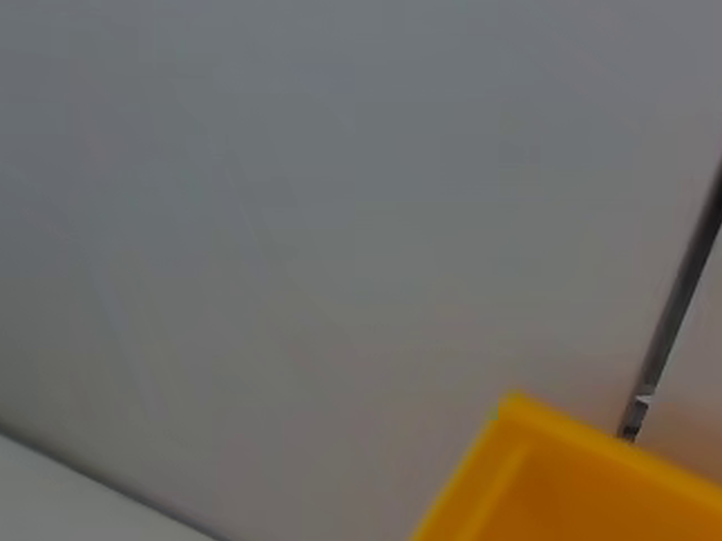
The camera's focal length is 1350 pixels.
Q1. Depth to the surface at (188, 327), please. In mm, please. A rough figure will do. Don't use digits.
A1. four hundred twenty-two millimetres

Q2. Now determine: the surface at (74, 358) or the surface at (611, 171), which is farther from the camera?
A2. the surface at (74, 358)

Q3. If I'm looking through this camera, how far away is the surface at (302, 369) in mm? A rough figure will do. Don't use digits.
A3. four hundred eighteen millimetres

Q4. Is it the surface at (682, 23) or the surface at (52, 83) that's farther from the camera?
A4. the surface at (52, 83)

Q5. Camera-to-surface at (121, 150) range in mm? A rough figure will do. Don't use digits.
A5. three hundred ninety-seven millimetres

